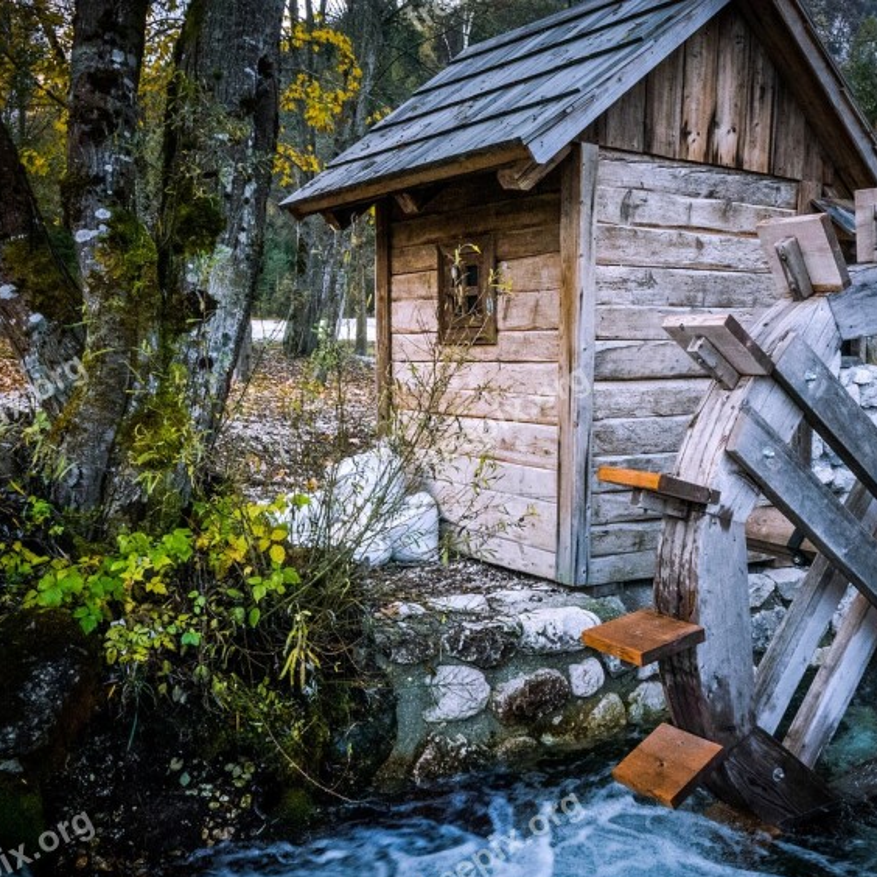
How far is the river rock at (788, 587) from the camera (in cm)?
642.6
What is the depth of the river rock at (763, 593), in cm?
626.6
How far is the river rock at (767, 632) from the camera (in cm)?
623.8
